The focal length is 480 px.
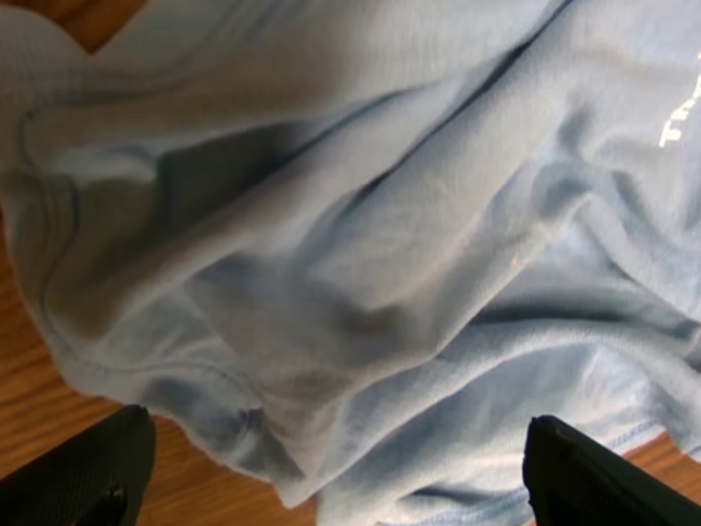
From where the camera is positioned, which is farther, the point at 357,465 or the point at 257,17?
the point at 357,465

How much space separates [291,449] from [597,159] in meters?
0.14

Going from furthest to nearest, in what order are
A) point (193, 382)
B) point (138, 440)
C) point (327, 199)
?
point (193, 382) > point (327, 199) > point (138, 440)

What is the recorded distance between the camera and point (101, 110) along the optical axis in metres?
0.12

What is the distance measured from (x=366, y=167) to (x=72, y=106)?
3.11 inches

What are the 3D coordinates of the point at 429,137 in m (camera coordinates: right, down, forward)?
(0.023, -0.036, 0.140)

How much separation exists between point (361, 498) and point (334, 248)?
111 millimetres

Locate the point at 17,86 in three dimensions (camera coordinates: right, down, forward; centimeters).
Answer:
(-8.2, -4.4, 11.7)

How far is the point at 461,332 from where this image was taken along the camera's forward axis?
0.17 m

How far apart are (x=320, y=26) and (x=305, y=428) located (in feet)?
0.41

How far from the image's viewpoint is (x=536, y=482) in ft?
0.30

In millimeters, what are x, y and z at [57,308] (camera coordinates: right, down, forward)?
(-86, 13, 140)

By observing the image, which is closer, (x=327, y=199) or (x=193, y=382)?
(x=327, y=199)

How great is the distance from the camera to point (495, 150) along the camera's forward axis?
0.476ft

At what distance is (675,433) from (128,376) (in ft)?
0.75

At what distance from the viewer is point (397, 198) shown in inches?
5.77

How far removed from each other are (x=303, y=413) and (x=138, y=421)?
0.264 feet

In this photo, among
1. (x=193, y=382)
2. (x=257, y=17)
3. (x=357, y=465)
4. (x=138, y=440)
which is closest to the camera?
(x=138, y=440)

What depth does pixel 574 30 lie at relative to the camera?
0.440 feet

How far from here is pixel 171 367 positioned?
0.16 m

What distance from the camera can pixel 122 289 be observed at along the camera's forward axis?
13.9 cm

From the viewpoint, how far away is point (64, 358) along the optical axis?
0.15 metres
